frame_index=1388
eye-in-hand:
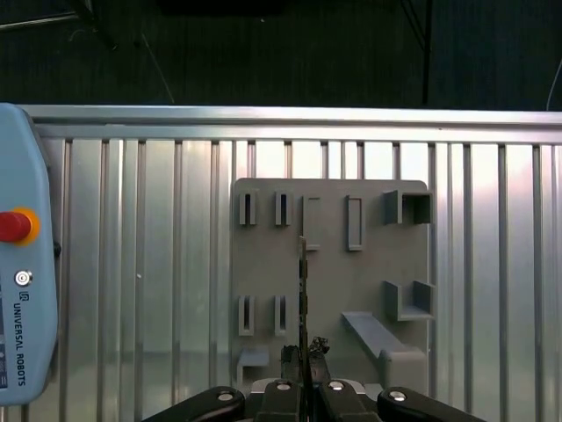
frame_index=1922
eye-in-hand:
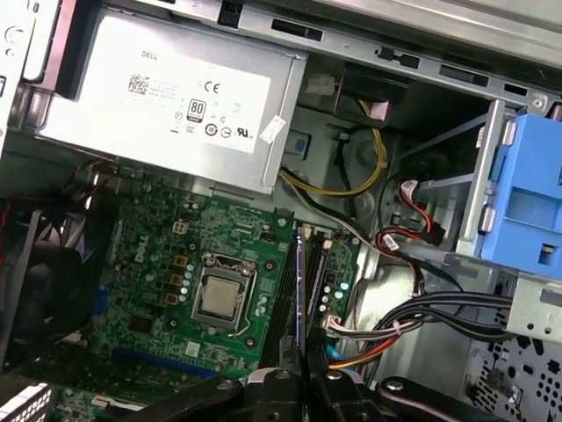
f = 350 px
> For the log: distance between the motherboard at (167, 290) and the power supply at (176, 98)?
It comes to 7.9in.
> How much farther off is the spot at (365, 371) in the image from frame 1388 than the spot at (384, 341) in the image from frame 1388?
Just about 3.5in.
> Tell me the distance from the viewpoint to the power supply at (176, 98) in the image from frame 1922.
7.4in or so.
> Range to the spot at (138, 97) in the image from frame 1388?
47.1in or so.
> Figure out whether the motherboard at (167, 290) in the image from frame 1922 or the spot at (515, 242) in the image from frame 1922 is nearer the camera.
Looks like the spot at (515, 242) in the image from frame 1922.
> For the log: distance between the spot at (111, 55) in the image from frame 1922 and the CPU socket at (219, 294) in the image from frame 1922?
Somewhere around 8.4in.
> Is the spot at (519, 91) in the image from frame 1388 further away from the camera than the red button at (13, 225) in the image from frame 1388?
Yep.
